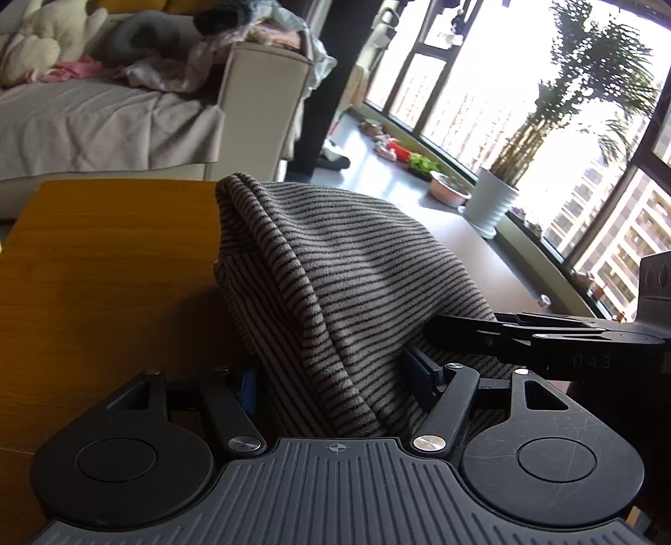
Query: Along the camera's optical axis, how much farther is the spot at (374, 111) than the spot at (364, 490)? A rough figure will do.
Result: 3.3 m
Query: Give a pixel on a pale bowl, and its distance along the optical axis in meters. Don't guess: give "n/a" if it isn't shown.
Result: (449, 189), 2.2 m
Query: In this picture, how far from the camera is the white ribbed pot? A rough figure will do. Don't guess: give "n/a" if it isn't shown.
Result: 1.8 m
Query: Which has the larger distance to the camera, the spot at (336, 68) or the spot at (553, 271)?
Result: the spot at (553, 271)
